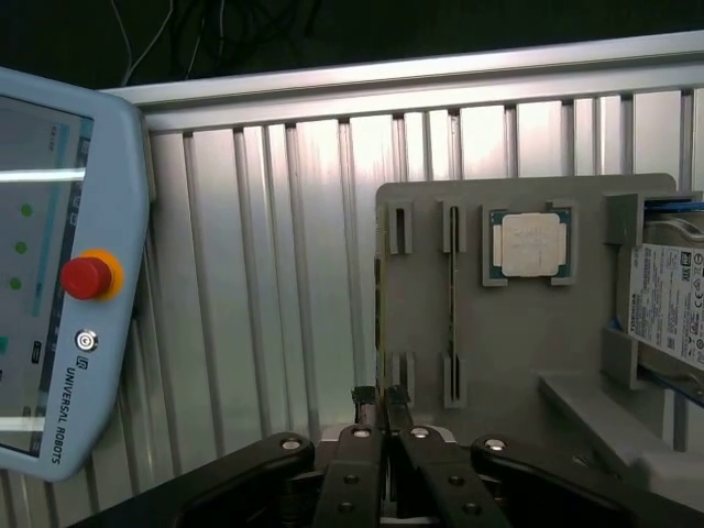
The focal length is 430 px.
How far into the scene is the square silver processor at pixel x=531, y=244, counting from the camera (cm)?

roughly 29.7 cm

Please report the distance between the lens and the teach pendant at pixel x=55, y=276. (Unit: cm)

roughly 31.5 cm

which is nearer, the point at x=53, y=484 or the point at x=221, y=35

the point at x=53, y=484

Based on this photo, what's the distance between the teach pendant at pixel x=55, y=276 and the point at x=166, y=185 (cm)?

roughly 10.4 cm

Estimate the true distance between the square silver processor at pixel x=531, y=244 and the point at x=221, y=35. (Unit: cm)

roughly 112.7 cm

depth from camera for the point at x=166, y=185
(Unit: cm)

roughly 33.5 cm

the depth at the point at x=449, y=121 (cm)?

roughly 31.4 cm

